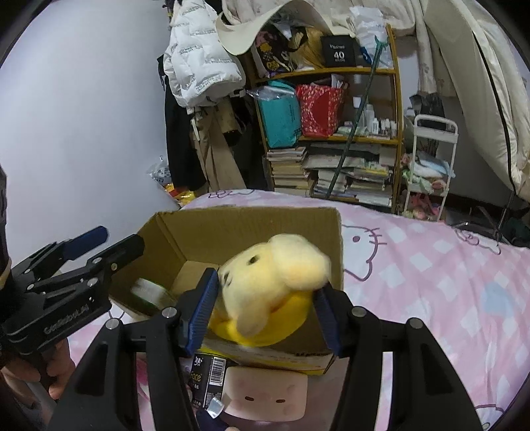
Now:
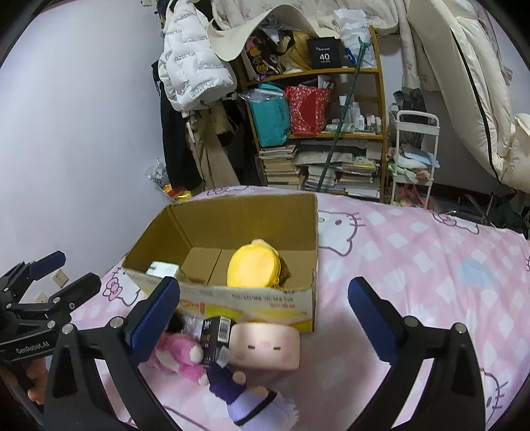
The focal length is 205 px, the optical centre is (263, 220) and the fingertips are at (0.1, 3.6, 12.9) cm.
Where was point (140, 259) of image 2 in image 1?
[126, 273]
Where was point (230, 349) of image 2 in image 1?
[223, 398]
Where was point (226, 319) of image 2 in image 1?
[221, 359]
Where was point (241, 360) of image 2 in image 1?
[237, 412]
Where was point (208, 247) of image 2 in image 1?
[205, 261]
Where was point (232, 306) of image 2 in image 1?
[227, 350]
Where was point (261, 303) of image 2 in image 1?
[264, 356]
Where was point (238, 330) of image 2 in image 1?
[235, 377]
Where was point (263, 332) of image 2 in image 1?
[264, 382]
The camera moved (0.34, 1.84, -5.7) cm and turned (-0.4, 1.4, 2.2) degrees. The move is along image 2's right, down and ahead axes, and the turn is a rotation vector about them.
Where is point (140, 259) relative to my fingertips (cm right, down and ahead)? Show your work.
Match in image 1: (126, 273)
Lens distortion: too large to triangulate
Depth by eye ≈ 25.5 cm
Right of the camera ≈ -17.9 cm
Down from the camera ≈ 5.7 cm
From the fingertips = (right, down, depth) - fingertips = (-17.9, 5.7, 25.5) - (0.1, 3.6, 12.9) = (-18.0, 2.1, 12.6) cm
Would the fingertips close on that exact spot? no
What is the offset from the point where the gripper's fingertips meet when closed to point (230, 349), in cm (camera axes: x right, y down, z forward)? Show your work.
Match in image 1: (223, 398)
Lens distortion: too large to triangulate
Depth by eye ≈ 18.8 cm
Right of the camera ≈ -3.6 cm
Down from the camera ≈ 14.0 cm
From the fingertips = (right, down, depth) - fingertips = (-3.6, 14.0, 18.8) - (0.1, 3.6, 12.9) = (-3.7, 10.4, 5.9) cm
Would the fingertips close on that exact spot? no
